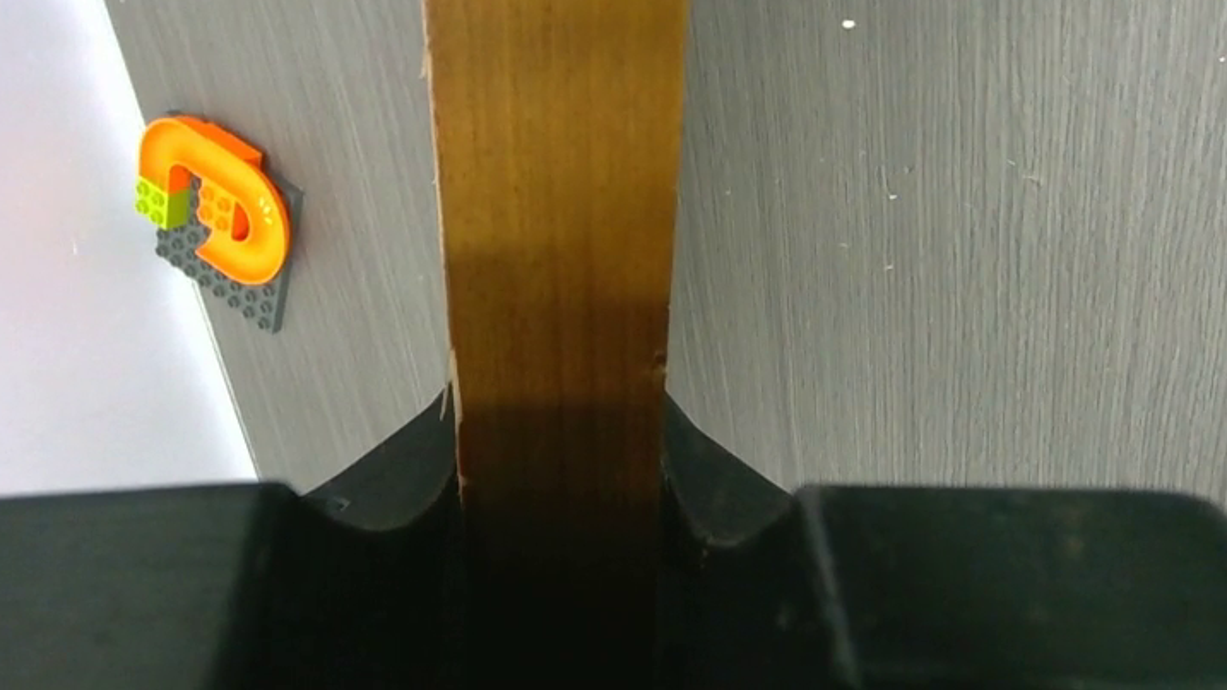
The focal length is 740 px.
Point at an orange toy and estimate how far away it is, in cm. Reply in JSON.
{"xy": [185, 146], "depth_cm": 50.9}
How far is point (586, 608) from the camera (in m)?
0.084
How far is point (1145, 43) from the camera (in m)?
0.282
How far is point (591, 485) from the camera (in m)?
0.079
